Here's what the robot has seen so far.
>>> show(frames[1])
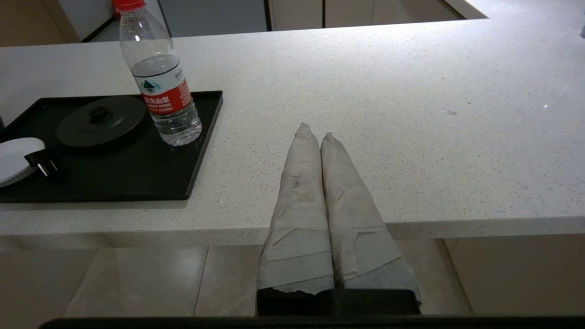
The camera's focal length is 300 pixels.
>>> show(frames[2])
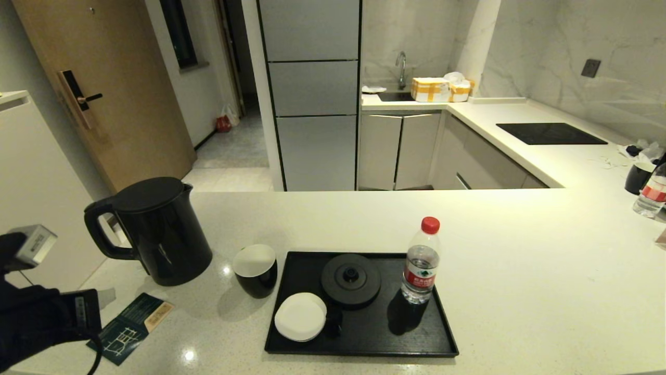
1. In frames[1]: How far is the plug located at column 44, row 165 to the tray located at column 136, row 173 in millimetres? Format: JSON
{"value_mm": 128}
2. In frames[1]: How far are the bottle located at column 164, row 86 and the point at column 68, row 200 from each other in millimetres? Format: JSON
{"value_mm": 198}
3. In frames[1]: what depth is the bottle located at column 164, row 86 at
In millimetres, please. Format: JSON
{"value_mm": 382}
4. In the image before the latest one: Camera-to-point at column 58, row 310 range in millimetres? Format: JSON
{"value_mm": 1078}
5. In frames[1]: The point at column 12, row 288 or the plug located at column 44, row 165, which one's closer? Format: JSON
{"value": "plug located at column 44, row 165"}
